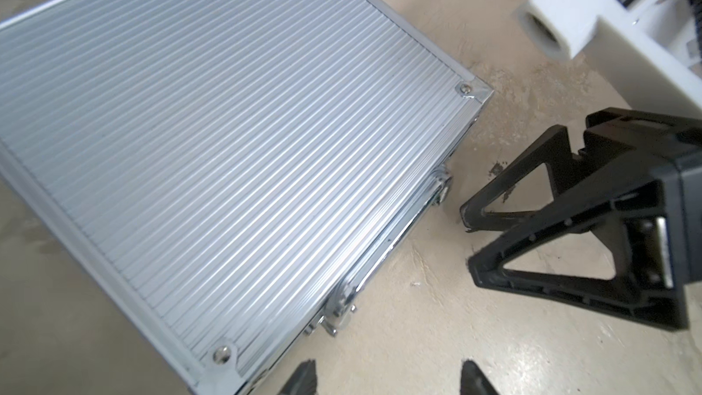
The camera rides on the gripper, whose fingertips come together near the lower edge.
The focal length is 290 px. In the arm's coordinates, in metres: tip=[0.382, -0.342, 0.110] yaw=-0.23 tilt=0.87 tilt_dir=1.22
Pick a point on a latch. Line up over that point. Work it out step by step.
Latch: pixel (341, 310)
Going straight down, the gripper lands at: (371, 357)
Error right in the image ~ -0.019 m
Error up in the image ~ 0.022 m
Image right, in the arm's axes = (cos(yaw), sin(yaw)) = (cos(-0.23), sin(-0.23)) = (0.974, -0.228)
Image up, in the arm's axes = (-sin(yaw), cos(yaw)) = (0.228, 0.974)
Move = error right * image right + error up * image up = -0.019 * (0.974, -0.228) + 0.022 * (0.228, 0.974) = (-0.013, 0.026) m
Goal = tip + move = (0.382, -0.342) + (-0.013, 0.026) = (0.369, -0.316) m
Length of the move = sqrt((-0.013)**2 + 0.026**2) = 0.029 m
Lined up to begin with (within 0.02 m)? 0.029 >= 0.02, so no
